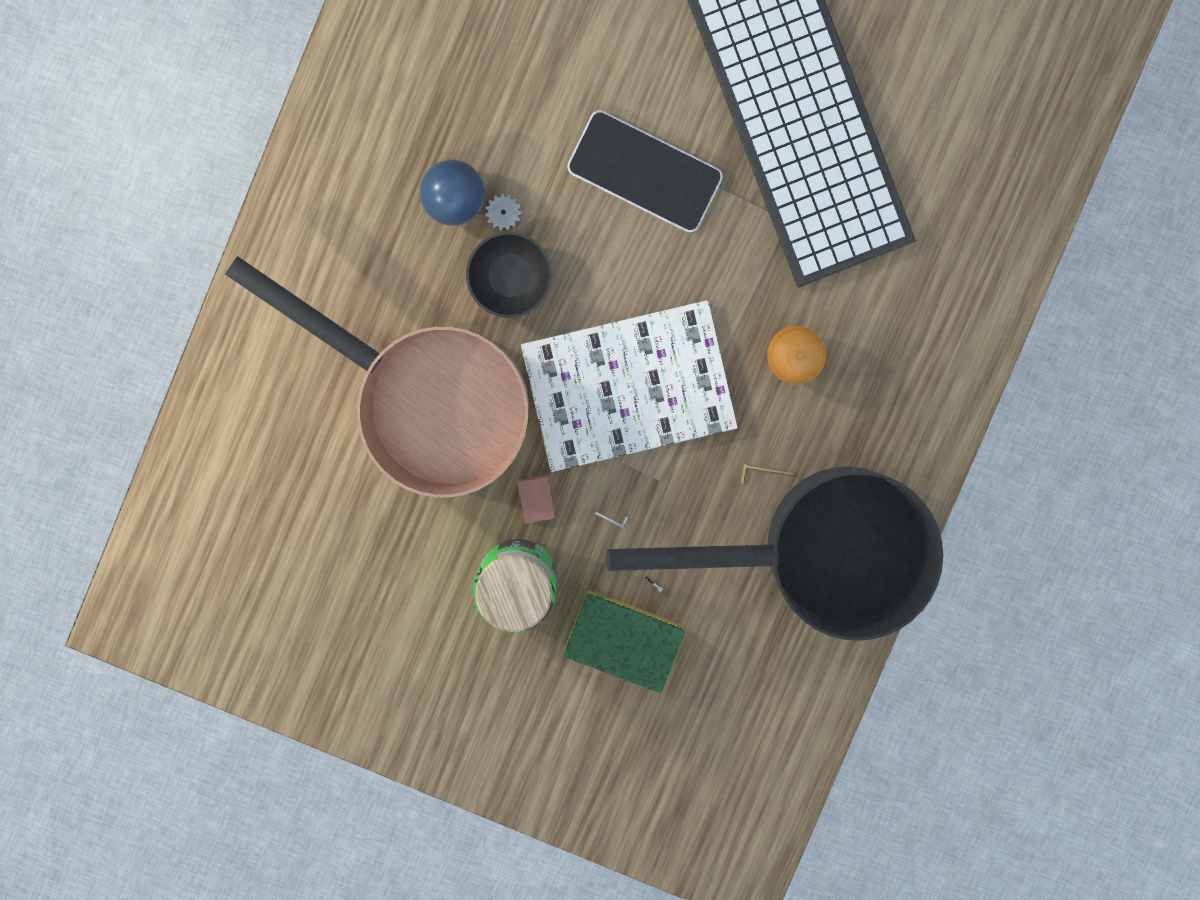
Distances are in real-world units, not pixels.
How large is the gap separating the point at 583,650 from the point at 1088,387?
1106mm

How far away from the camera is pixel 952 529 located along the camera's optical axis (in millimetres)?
2795

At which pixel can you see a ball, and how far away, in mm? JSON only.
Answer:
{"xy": [452, 192], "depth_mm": 1928}

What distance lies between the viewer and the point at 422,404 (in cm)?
200.4

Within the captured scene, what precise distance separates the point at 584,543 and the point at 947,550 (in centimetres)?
93.6

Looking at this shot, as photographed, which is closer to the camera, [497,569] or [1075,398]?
[497,569]

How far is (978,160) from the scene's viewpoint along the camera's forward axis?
199.3 centimetres

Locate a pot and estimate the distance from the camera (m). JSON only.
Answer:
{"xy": [422, 397], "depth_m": 2.003}

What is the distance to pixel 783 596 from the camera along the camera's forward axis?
1.930m

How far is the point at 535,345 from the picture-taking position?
6.536 feet

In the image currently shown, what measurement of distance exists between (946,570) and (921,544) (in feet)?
2.634

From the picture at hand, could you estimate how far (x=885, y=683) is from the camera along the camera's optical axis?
2.812 m

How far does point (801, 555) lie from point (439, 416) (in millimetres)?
405

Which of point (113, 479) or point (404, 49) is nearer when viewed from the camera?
point (404, 49)

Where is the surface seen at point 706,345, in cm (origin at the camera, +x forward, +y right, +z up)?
(199.3, 11.0, 10.8)

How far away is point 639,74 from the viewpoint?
198.6 cm

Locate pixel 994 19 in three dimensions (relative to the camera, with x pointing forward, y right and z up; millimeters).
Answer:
(1983, 405, 442)

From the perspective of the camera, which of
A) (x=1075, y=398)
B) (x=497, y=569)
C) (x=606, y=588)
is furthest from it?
(x=1075, y=398)

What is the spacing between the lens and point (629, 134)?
1980 millimetres
